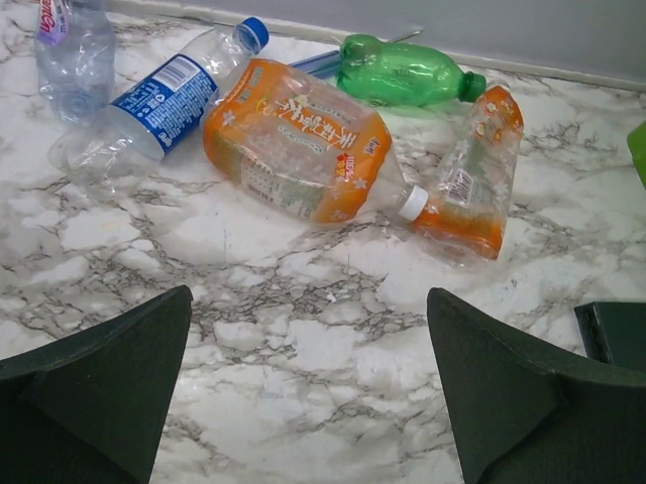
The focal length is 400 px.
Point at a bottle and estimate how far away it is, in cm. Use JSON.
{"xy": [106, 156], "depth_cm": 34.0}
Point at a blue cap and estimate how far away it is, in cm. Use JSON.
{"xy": [252, 27], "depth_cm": 38.7}
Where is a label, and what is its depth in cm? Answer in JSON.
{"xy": [169, 100], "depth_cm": 32.4}
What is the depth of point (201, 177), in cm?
36.2
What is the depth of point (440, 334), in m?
0.131
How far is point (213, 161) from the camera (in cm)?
34.3
